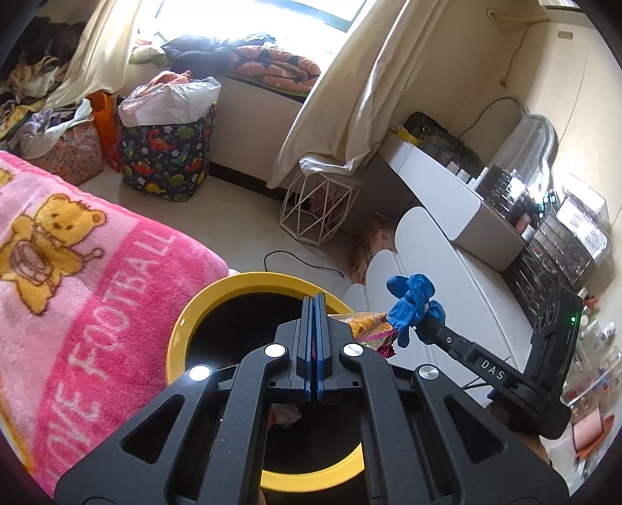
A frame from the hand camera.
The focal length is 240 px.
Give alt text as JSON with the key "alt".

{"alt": "View from a black gripper above a bin in a cluttered room with a pink fabric, storage bags and a white vanity"}

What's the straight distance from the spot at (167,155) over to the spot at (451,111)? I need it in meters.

It comes to 1.606 m.

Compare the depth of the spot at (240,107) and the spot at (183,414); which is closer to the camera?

the spot at (183,414)

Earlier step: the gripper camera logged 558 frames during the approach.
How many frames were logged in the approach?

The camera logged 558 frames during the approach.

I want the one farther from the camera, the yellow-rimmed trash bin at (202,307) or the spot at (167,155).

Probably the spot at (167,155).

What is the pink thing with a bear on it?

It is a soft, fleecy blanket or similar fabric with a bear and lettering on it.

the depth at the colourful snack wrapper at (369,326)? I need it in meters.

About 0.135 m.

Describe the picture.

A black gripper reaches over an open bin in a bright, cluttered bedroom with a pink bear-patterned fabric, bags by the window and a white dressing table.

